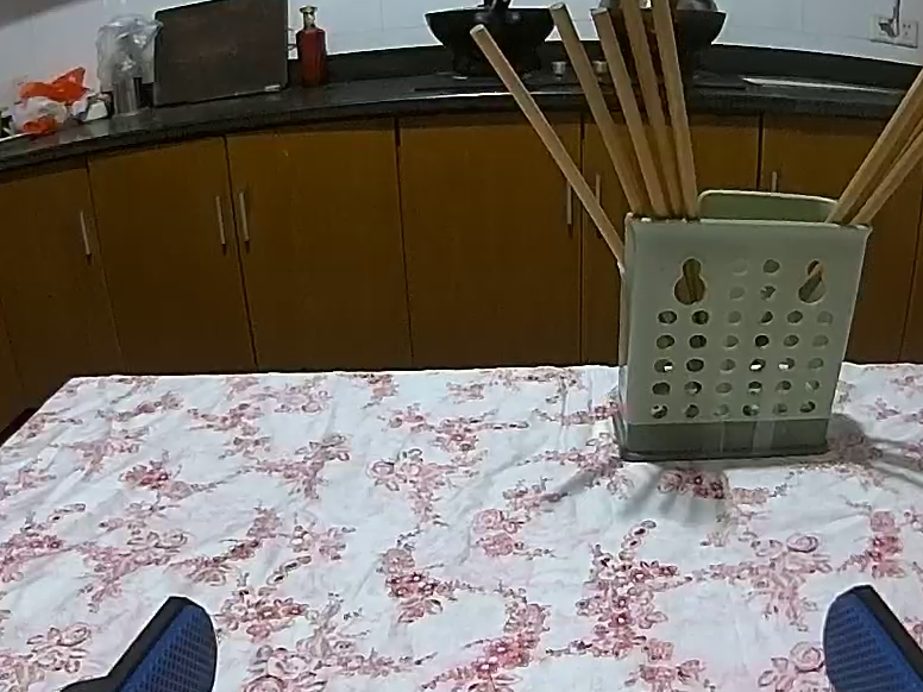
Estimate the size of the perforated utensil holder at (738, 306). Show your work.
Real size ≈ 15.4 cm
Opposite edges: (733, 455), (750, 191)
Size in the image = √((750 - 733)² + (455 - 191)²) = 265 px
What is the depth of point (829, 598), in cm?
30.5
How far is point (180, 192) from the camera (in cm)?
146.7
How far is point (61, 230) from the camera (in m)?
1.49
